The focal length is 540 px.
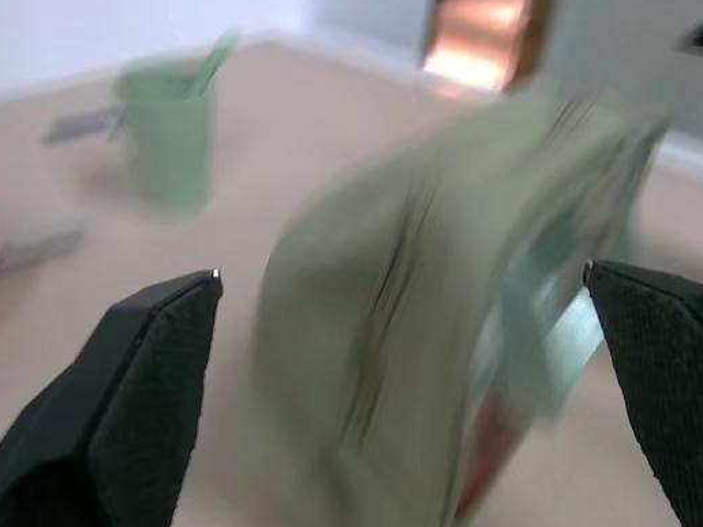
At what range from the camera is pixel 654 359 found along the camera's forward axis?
0.265 ft

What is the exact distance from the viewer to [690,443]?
0.07 meters

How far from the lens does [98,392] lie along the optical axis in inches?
2.48

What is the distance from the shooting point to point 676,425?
0.248 feet

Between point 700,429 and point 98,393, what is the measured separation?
7.6cm

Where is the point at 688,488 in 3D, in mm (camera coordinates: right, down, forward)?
(46, 31, 73)

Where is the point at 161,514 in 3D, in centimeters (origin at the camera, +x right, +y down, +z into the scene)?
(-2.6, 3.4, 7.3)

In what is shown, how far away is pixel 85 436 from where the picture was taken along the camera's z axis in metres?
0.06

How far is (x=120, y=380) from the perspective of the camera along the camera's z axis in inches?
2.56

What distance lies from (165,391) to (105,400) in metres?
0.01

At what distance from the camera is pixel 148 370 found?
0.07 meters

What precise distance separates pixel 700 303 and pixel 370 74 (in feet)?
2.65

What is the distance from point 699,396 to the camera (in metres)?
0.07

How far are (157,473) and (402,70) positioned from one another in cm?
82.1

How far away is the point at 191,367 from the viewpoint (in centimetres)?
8.7

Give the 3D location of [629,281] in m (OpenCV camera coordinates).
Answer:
(0.047, 0.003, 0.090)
